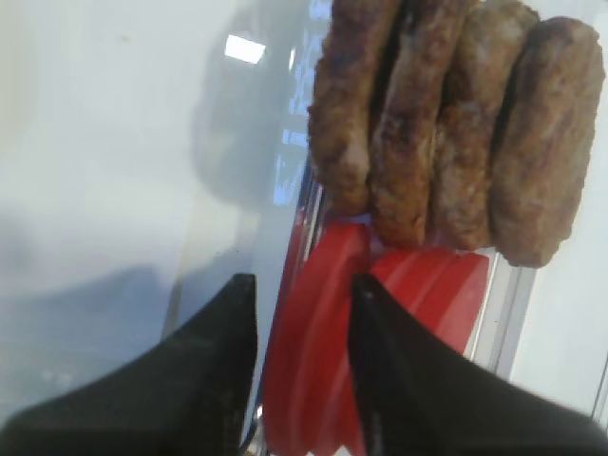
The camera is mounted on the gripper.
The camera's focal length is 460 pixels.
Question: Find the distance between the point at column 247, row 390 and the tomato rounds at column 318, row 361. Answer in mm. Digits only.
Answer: 24

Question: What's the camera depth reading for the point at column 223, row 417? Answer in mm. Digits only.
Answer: 79

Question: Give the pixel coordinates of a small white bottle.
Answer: No small white bottle visible.

